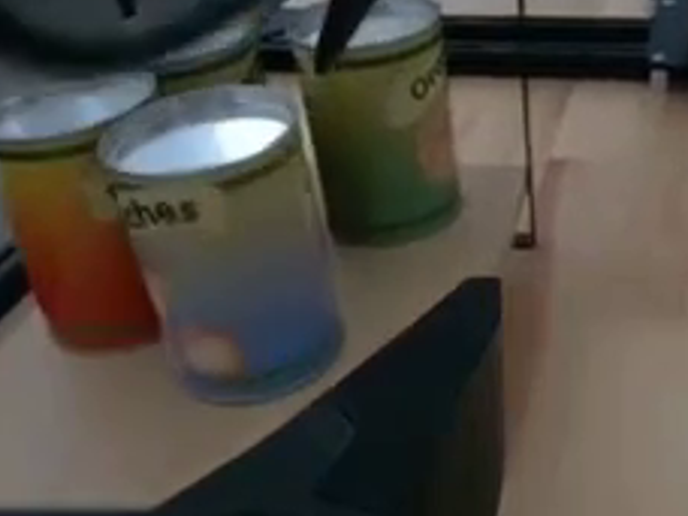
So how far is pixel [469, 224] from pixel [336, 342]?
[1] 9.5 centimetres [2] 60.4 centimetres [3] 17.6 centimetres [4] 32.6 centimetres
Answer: [1] 9.5 centimetres
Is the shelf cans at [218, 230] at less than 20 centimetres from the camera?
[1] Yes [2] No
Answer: [2] No
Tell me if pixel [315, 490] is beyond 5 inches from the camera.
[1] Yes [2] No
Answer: [2] No
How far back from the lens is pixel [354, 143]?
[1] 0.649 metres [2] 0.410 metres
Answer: [2] 0.410 metres
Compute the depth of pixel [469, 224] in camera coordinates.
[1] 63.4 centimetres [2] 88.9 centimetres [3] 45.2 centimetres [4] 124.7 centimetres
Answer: [3] 45.2 centimetres
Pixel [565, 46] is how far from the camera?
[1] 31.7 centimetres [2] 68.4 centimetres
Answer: [2] 68.4 centimetres
